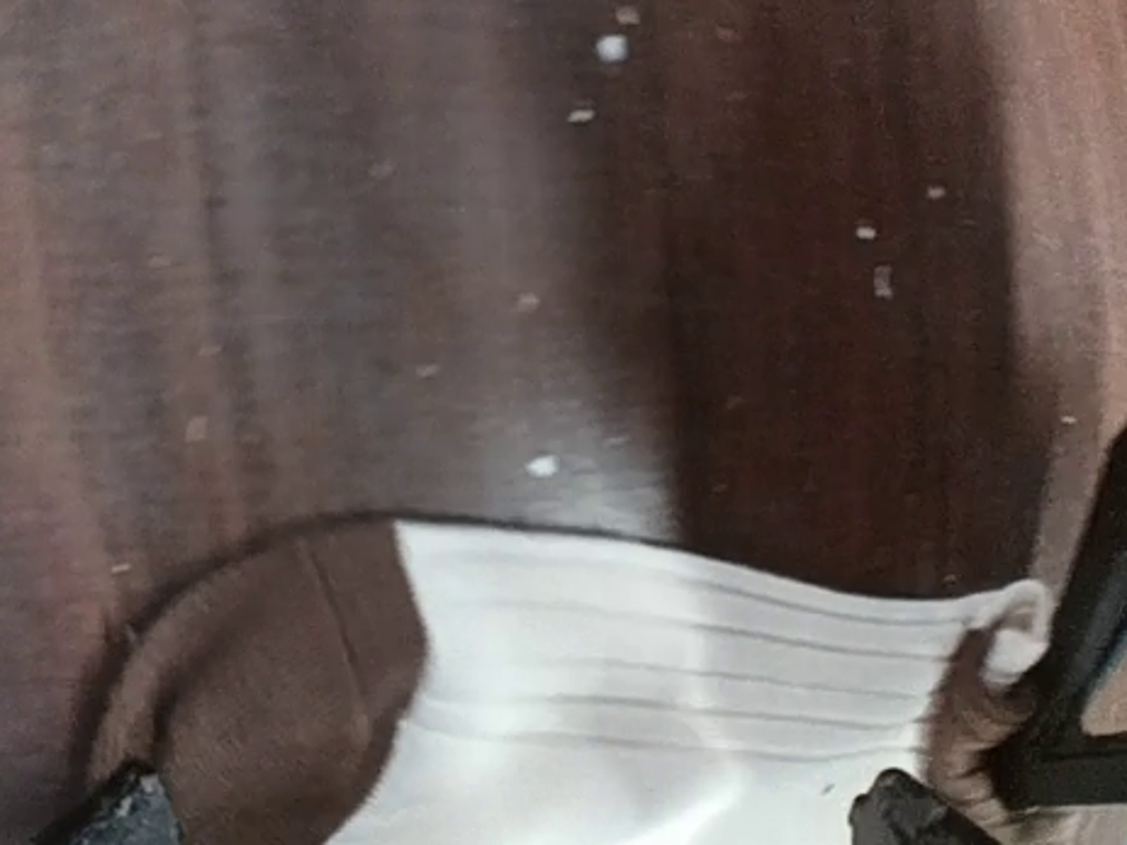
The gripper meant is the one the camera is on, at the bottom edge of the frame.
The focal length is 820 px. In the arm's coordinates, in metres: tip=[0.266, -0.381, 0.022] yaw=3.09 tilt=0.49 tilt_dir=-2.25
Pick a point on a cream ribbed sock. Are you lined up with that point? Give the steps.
Cream ribbed sock: at (680, 722)
Going straight down, the gripper lands at: (479, 771)
Offset right in the image ≈ 0.033 m
Offset up in the image ≈ 0.004 m
Image right, in the arm's axes = (cos(yaw), sin(yaw)) = (cos(3.09), sin(3.09)) = (-0.999, 0.052)
Image up, in the arm's axes = (-sin(yaw), cos(yaw)) = (-0.052, -0.999)
Move = offset right × image right + offset up × image up = 0.033 × (-0.999, 0.052) + 0.004 × (-0.052, -0.999) = (-0.033, -0.002) m
Target = tip + move = (0.266, -0.381) + (-0.033, -0.002) = (0.233, -0.383) m
Distance to move = √((-0.033)² + (-0.002)²) = 0.033 m
Lined up (within 0.02 m)? 0.033 ≥ 0.02, so no
